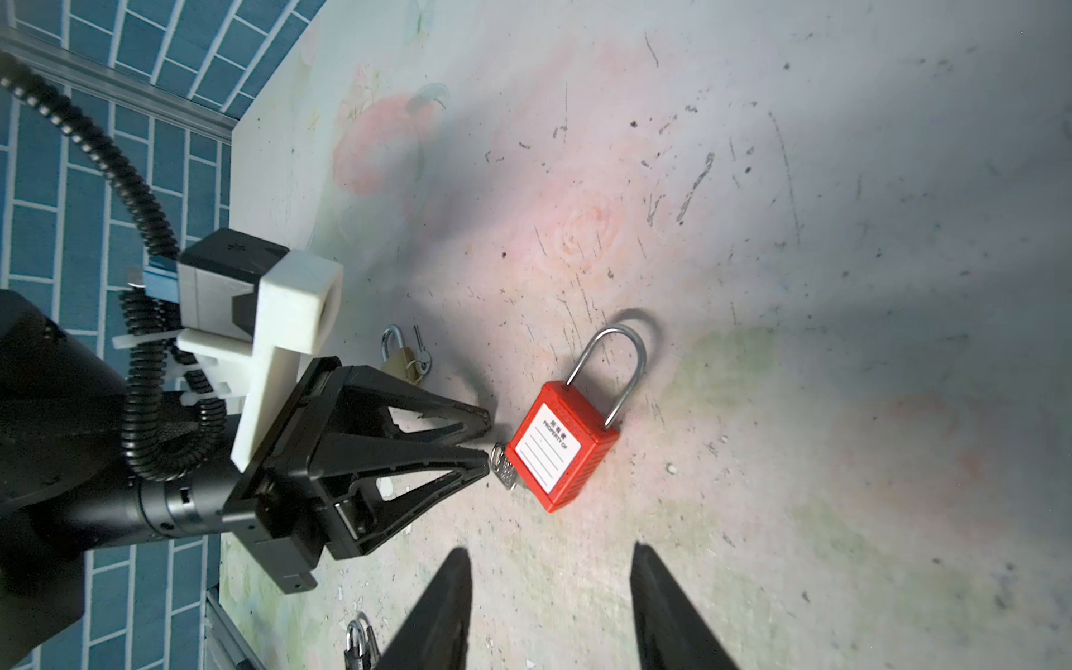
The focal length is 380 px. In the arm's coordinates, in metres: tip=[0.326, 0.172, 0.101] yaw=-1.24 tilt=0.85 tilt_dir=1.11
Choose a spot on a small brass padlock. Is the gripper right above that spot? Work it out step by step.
Small brass padlock: pixel (403, 360)
Going straight down, the gripper lands at: (670, 491)
Offset right in the image ~ -0.189 m
Offset up in the image ~ 0.062 m
Image right, in the arm's axes = (cos(yaw), sin(yaw)) = (cos(-1.24), sin(-1.24)) = (0.325, -0.946)
Image up, in the arm's axes = (-sin(yaw), cos(yaw)) = (0.946, 0.325)
Move = offset right * image right + offset up * image up = -0.189 * (0.325, -0.946) + 0.062 * (0.946, 0.325) = (-0.003, 0.199) m
Target = tip + move = (0.326, 0.172) + (-0.003, 0.199) = (0.323, 0.371) m
Length of the move = sqrt((-0.003)**2 + 0.199**2) = 0.199 m
Lined up (within 0.02 m)? 0.199 >= 0.02, so no
